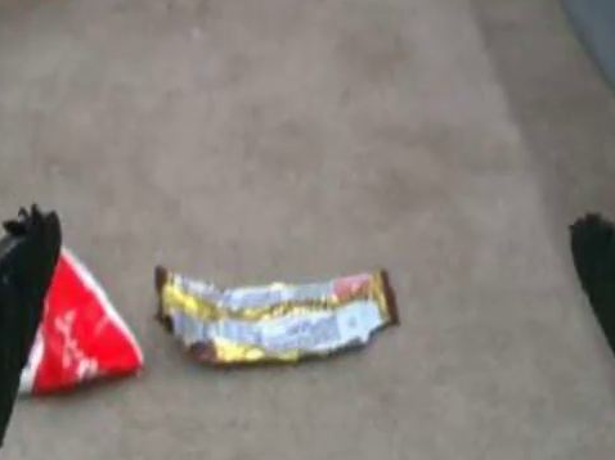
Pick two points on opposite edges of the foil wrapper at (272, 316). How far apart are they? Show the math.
Actual size ≈ 19.3 cm
Opposite edges: (159, 316), (396, 317)
Size in pixels = √((396 - 159)² + (317 - 316)²) = 237 px
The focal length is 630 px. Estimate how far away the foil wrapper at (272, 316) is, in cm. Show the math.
Depth = focal length · actual size / size in pixels = 630 · 19.3 / 237 = 51.3 cm
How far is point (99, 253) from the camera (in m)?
0.608
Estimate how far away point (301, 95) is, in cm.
78.6
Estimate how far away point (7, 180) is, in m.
0.706
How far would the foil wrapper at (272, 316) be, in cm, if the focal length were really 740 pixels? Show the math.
Depth = focal length · actual size / size in pixels = 740 · 19.3 / 237 = 60.3 cm
